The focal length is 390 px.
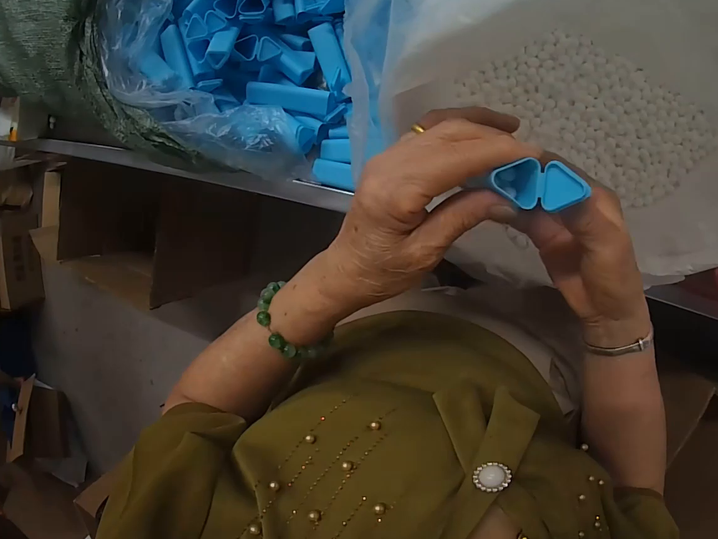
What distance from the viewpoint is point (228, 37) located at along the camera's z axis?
0.943 feet

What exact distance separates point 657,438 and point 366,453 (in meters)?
0.236

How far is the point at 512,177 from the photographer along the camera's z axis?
19.9 centimetres

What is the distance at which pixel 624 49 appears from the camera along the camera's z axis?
0.791 ft

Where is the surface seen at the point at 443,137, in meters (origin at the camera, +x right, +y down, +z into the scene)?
(0.040, -0.066, 0.179)

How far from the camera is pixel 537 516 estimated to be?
158 millimetres

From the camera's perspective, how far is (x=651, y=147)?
10.31 inches

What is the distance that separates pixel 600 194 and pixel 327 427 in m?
0.211

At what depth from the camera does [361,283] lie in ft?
0.681

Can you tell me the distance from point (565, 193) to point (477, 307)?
0.249 m

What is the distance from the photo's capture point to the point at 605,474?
0.687ft

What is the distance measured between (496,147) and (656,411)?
9.30 inches

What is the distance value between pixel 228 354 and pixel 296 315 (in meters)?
0.072

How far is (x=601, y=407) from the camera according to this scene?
9.20 inches

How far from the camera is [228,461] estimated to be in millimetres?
193

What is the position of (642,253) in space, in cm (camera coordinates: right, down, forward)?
(24.8, -1.6, 27.3)

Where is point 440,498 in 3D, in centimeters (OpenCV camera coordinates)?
(3.8, 12.0, 17.2)
